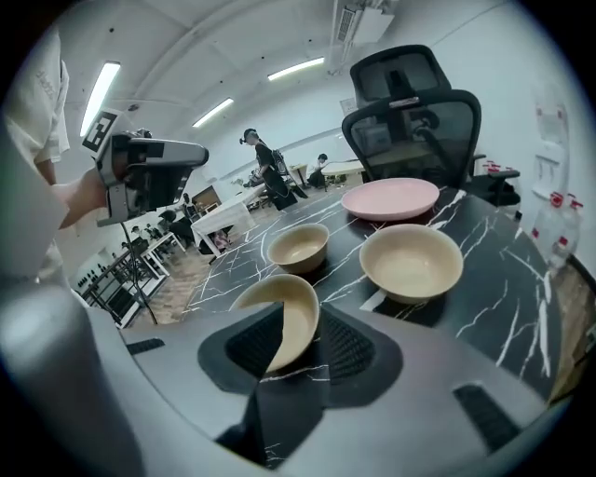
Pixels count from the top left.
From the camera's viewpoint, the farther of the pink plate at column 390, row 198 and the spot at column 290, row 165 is the spot at column 290, row 165.
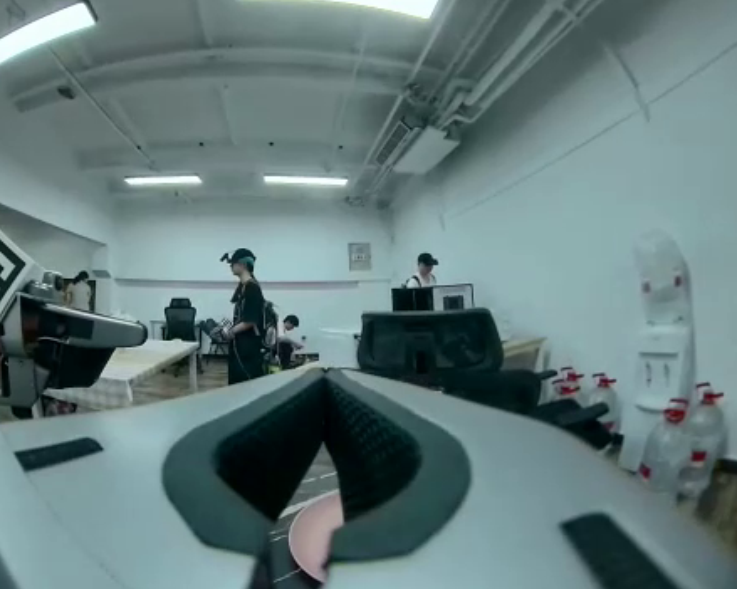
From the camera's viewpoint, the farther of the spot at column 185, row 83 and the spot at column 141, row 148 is the spot at column 141, row 148.
